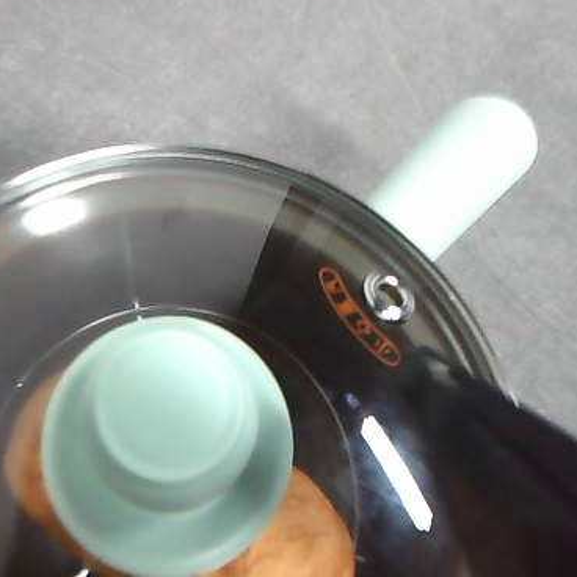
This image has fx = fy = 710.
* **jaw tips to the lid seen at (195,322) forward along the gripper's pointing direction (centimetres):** 1.6
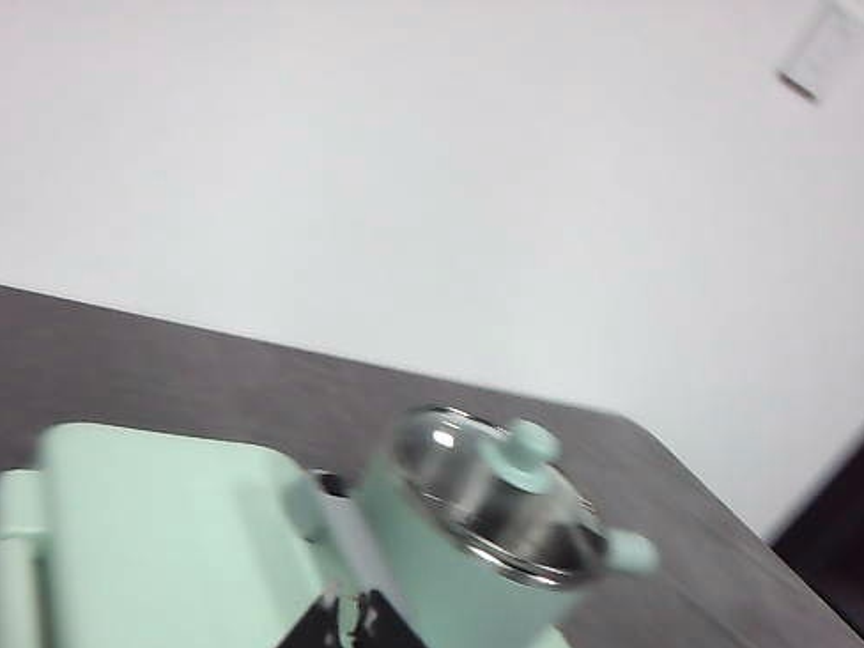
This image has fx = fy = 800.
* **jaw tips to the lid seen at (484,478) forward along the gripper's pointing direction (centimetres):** 33.9
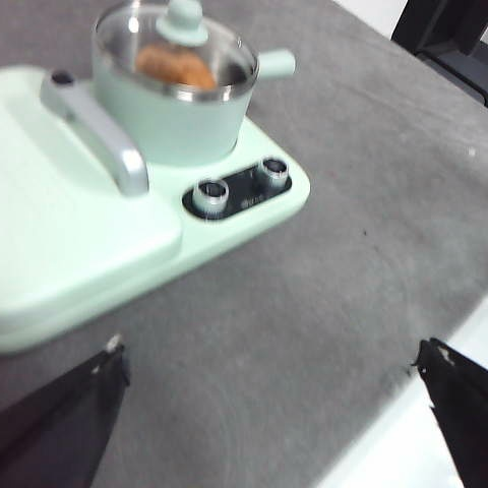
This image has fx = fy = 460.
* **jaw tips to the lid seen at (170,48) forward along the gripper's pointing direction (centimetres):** 36.0
